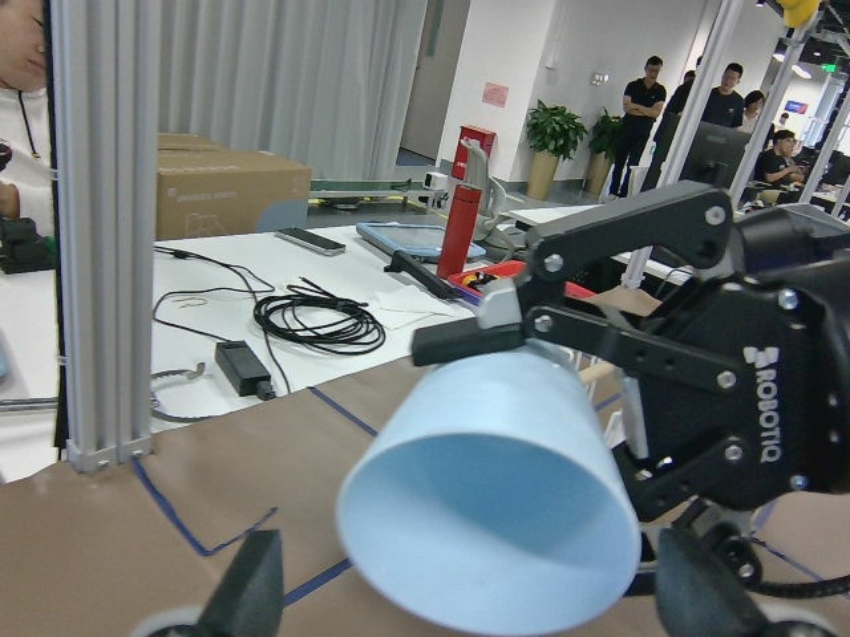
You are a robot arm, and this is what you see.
How far apart are the fingertips and the white IKEA cup at (x=485, y=514)? Reply in plain English.
Distance from the fingertips to the white IKEA cup at (x=485, y=514): 1.6 inches.
